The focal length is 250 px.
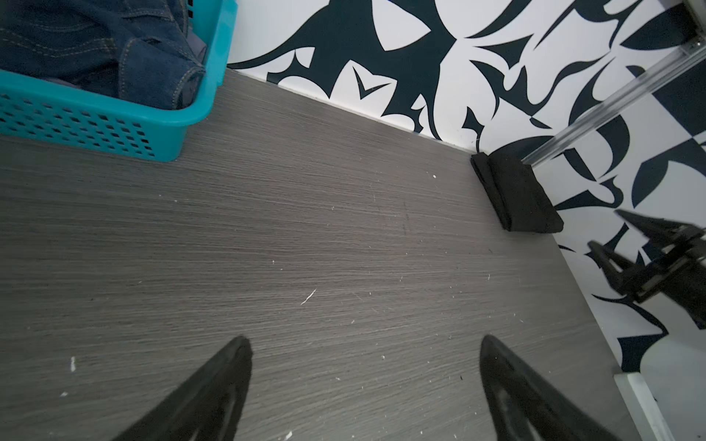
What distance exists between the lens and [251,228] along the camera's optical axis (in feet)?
0.970

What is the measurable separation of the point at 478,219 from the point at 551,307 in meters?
0.218

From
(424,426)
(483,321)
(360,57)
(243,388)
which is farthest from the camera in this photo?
(360,57)

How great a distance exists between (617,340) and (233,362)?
84.8cm

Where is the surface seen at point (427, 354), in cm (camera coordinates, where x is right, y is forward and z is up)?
(8.7, 32.8, -17.7)

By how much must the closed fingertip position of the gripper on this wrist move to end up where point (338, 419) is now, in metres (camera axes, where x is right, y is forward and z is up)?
(-0.023, 0.155, -0.146)

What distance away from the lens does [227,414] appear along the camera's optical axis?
82mm

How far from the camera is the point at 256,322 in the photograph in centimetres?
25.4

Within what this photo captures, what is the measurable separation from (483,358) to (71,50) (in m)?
0.364

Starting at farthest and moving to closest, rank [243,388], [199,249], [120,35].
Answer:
[199,249]
[120,35]
[243,388]

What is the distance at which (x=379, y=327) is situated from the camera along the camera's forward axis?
31.4 cm

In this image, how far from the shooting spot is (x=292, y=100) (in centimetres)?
42.8

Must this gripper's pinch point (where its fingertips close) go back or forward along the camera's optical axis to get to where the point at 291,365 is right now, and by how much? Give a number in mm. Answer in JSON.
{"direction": "forward", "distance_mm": 157}

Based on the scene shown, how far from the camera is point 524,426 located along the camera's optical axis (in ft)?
0.251

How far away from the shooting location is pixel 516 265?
0.517m

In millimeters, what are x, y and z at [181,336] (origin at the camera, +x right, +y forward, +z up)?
(-162, 222, -105)

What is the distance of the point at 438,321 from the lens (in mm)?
361

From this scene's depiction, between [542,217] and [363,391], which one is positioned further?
[542,217]

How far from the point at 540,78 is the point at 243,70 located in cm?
61.5

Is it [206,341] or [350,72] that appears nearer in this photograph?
[206,341]

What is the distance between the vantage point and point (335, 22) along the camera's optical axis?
0.397 metres

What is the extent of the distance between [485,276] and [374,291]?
0.244 metres

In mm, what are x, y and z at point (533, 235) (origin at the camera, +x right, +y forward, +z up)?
(426, 612, -57)

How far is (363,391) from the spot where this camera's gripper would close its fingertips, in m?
0.223

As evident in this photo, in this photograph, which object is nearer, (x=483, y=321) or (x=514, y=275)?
(x=483, y=321)

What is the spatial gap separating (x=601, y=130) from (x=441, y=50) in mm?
520

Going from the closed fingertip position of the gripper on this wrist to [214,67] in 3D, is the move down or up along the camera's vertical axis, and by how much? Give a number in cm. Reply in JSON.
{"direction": "up", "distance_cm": 18.3}
